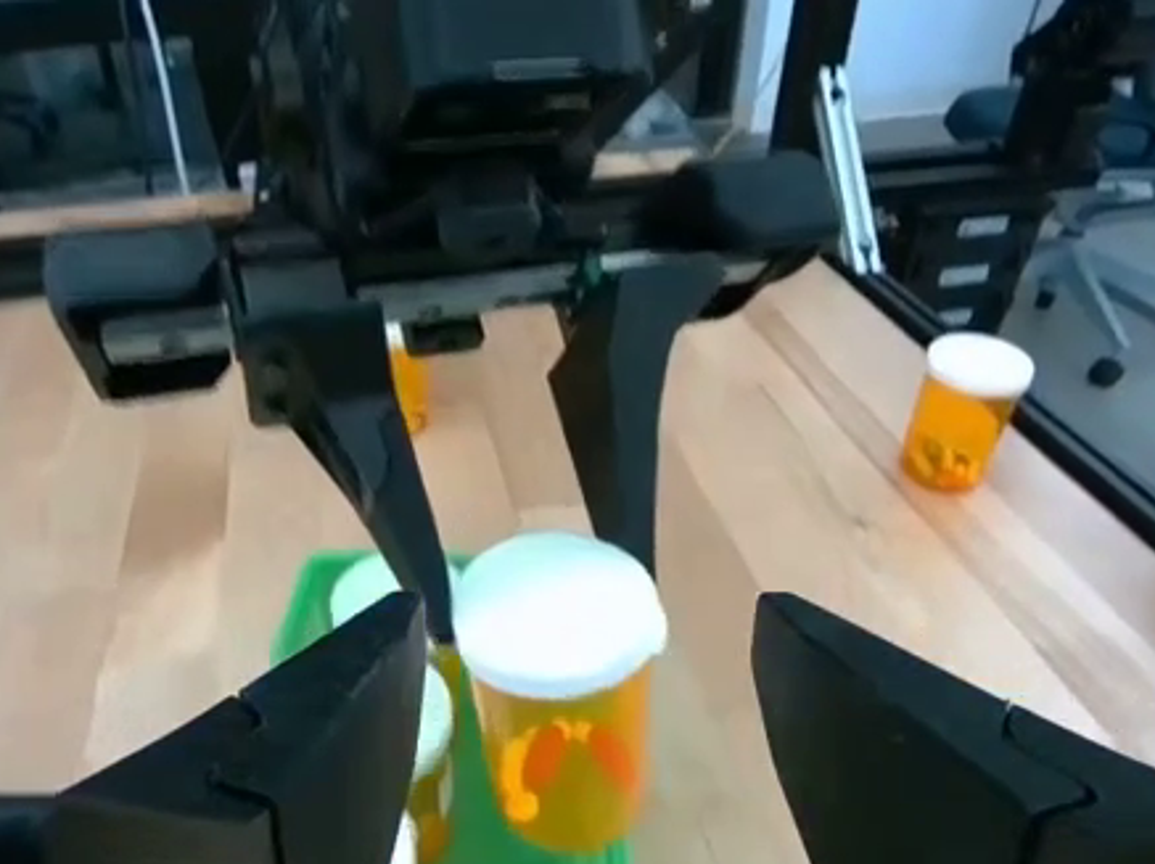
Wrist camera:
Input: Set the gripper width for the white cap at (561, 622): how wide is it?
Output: 4.5 cm
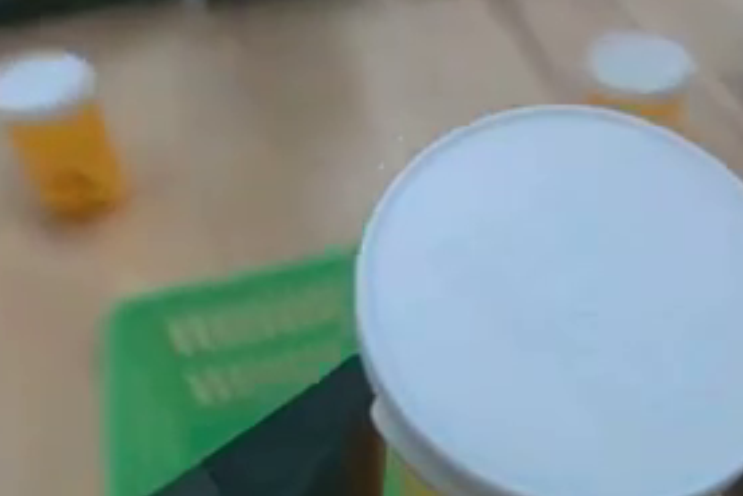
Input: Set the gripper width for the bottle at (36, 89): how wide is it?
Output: 4.0 cm
